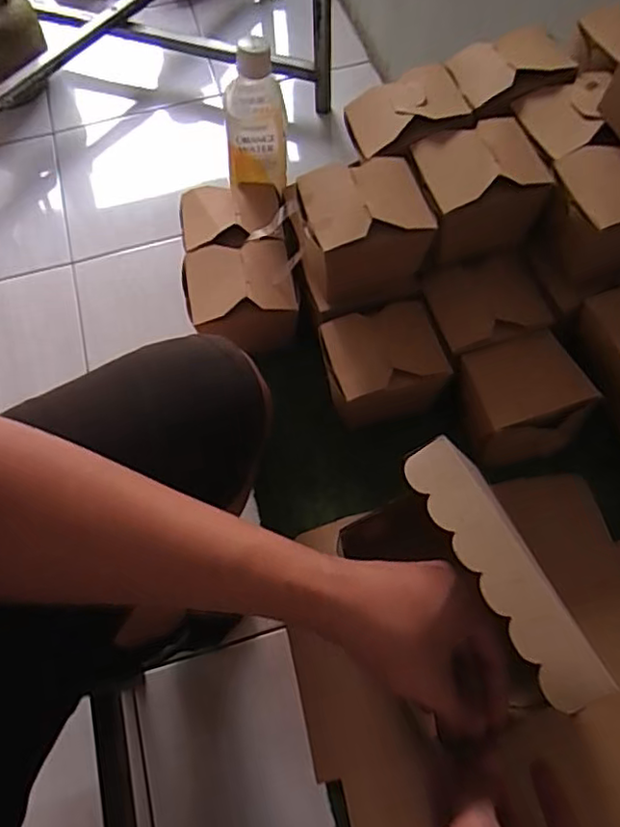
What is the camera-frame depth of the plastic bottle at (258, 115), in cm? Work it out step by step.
Opposite edges: (249, 37), (260, 184)
Physical span parallel to the image plane ≈ 14.1 cm
Span in pixels = √((260 - 249)² + (184 - 37)²) = 147 px
Focal length ≈ 610 px
Depth = focal length × physical span / span in pixels = 610 × 14.1 / 147 = 58.5 cm
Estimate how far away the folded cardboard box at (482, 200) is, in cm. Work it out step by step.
Opposite edges: (434, 207), (553, 175)
Physical span parallel to the image plane ≈ 10.5 cm
Span in pixels = √((553 - 434)² + (207 - 175)²) = 123 px
Depth = focal length × physical span / span in pixels = 610 × 10.5 / 123 = 52.1 cm
